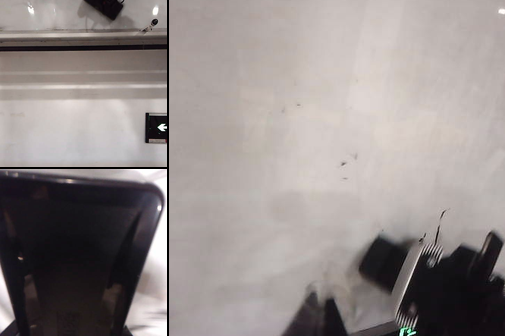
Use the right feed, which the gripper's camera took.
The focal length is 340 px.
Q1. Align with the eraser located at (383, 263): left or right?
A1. right

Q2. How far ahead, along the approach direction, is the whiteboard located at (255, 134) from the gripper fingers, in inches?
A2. 6.8 in

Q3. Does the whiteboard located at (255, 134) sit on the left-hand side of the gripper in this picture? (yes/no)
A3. yes

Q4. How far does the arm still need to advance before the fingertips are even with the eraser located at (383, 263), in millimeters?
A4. 206 mm

